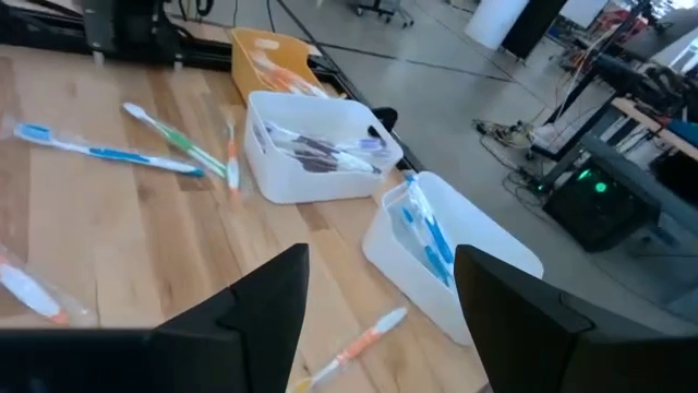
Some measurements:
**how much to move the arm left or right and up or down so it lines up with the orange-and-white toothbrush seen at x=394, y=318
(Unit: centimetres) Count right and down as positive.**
(3.9, 20.6)

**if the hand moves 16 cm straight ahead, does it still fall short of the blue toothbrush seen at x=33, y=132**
yes

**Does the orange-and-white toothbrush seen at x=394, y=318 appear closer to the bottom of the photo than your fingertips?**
yes

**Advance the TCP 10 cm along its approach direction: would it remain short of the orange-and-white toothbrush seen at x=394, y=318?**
yes

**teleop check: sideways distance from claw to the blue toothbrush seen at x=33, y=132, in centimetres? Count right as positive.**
-34.1

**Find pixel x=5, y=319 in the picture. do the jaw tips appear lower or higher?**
higher

